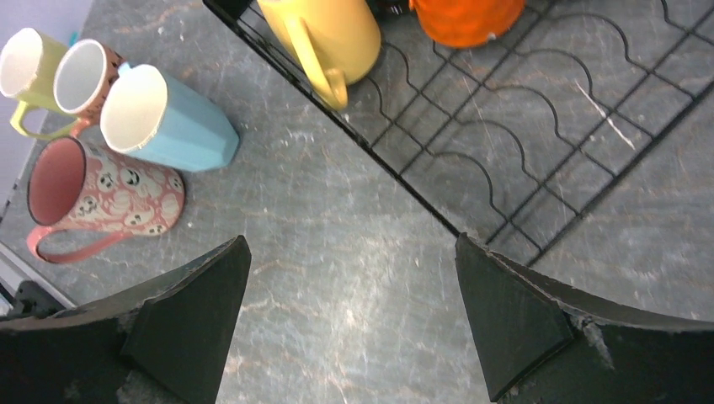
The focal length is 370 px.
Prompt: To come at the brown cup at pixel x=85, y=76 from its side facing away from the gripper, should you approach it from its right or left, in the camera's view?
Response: Left

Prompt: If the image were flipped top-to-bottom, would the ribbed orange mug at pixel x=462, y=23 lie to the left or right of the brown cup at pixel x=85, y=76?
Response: Right

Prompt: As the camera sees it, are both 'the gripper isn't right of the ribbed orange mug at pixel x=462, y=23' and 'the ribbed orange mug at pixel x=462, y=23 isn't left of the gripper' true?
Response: Yes

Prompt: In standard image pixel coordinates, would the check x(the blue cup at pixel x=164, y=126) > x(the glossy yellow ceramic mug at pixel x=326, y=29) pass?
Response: No

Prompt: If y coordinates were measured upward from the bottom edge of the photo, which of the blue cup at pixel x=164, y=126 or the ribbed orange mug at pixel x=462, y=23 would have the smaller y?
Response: The blue cup

